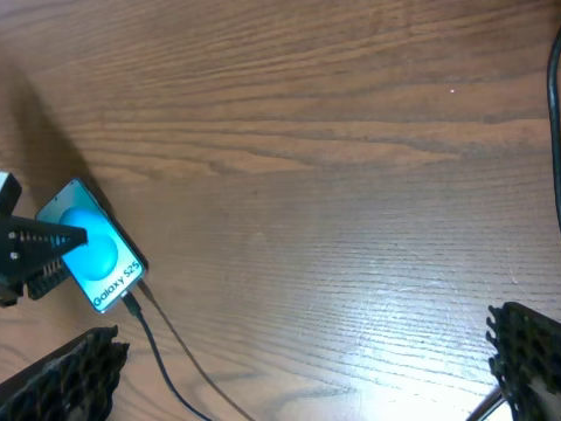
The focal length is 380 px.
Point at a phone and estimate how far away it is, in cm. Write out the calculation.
Pixel: (105, 264)
Opposite edges: (65, 263), (115, 225)
Size in pixels = sqrt((115 - 65)^2 + (263 - 225)^2) = 63 px
Real size: about 6.6 cm
Depth = focal length * real size / size in pixels = 380 * 6.6 / 63 = 39.8 cm
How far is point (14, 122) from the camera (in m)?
0.489
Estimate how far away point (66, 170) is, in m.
0.447
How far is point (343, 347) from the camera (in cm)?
30.0
